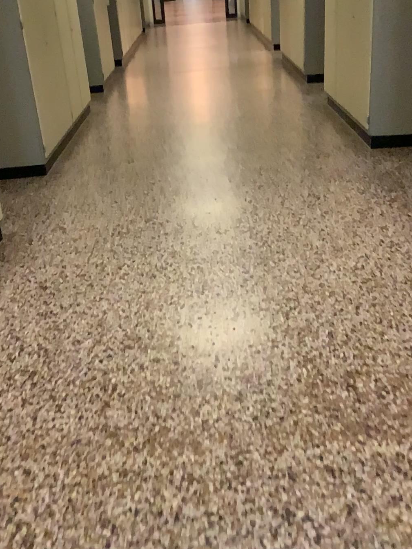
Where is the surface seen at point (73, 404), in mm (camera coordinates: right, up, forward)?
(-497, -487, 2443)

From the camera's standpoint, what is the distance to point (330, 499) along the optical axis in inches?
75.6

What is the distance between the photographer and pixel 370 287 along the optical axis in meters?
3.09

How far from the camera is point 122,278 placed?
341cm

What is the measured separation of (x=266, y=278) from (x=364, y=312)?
0.58 metres

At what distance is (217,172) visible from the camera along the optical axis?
4.93m

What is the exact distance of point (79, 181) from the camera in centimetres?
497

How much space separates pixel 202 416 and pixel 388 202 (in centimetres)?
236

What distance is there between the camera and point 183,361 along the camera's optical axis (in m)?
2.67

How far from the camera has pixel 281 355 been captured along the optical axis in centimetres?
265

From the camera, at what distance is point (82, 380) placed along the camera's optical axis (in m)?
2.59

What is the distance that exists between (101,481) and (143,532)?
0.27 metres

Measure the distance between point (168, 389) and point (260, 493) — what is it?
654mm

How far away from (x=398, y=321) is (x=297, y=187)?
75.0 inches

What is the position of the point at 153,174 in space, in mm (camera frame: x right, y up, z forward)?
(-406, 766, 4965)

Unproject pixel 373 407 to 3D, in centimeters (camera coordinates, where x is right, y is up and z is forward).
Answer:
(58, -46, 229)

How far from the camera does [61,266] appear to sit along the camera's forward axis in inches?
142
